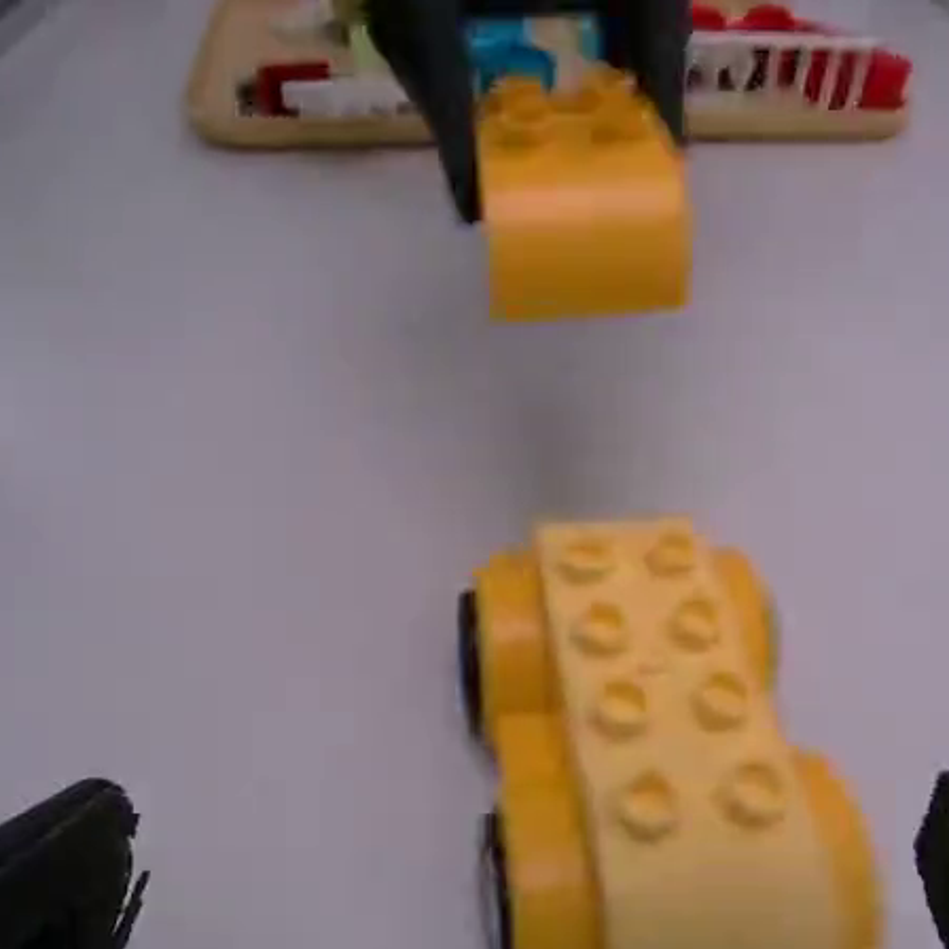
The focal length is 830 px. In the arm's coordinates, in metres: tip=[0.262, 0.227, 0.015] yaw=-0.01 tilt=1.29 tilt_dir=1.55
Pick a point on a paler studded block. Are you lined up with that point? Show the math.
Paler studded block: pixel (719, 918)
Going straight down, the gripper lands at: (523, 932)
Gap right in the image ≈ 0.026 m
Gap up in the image ≈ 0.000 m
Image right, in the arm's axes = (cos(yaw), sin(yaw)) = (cos(-0.01), sin(-0.01)) = (1.000, -0.010)
Image up, in the arm's axes = (-sin(yaw), cos(yaw)) = (0.010, 1.000)
Move = gap right × image right + gap up × image up = 0.026 × (1.000, -0.010) + 0.000 × (0.010, 1.000) = (0.026, 0.000) m
New position = tip + move = (0.262, 0.227) + (0.026, 0.000) = (0.288, 0.227) m
Length of the move = √(0.026² + 0.000²) = 0.026 m
Lined up (within 0.02 m)? 0.026 ≥ 0.02, so no
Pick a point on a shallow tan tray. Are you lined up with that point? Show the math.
Shallow tan tray: pixel (323, 132)
Going straight down, the gripper lands at: (523, 932)
Gap right in the image ≈ -0.095 m
Gap up in the image ≈ 0.355 m
Image right, in the arm's axes = (cos(yaw), sin(yaw)) = (cos(-0.01), sin(-0.01)) = (1.000, -0.010)
Image up, in the arm's axes = (-sin(yaw), cos(yaw)) = (0.010, 1.000)
Move = gap right × image right + gap up × image up = -0.095 × (1.000, -0.010) + 0.355 × (0.010, 1.000) = (-0.091, 0.356) m
New position = tip + move = (0.262, 0.227) + (-0.091, 0.356) = (0.171, 0.583) m
Length of the move = √((-0.091)² + 0.356²) = 0.367 m
Lined up (within 0.02 m)? 0.367 ≥ 0.02, so no
